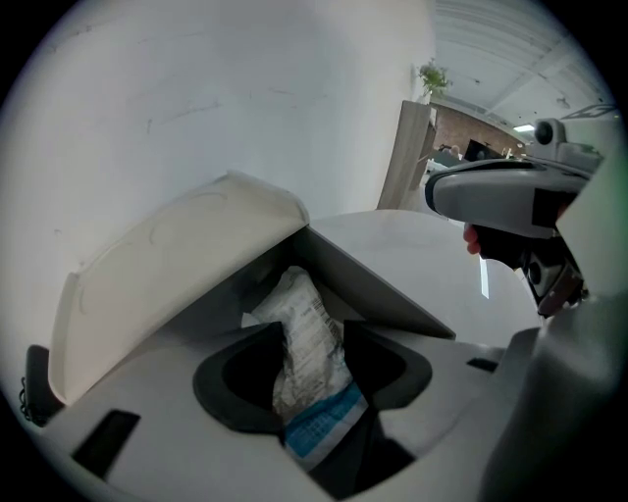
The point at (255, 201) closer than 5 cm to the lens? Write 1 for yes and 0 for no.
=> 0
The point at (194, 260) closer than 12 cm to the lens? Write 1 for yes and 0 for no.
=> 1
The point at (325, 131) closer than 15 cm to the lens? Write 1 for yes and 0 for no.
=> 0
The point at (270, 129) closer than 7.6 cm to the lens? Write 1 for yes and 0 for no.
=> 0
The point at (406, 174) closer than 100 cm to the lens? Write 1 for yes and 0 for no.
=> 1
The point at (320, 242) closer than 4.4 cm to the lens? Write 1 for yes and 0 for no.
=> 0
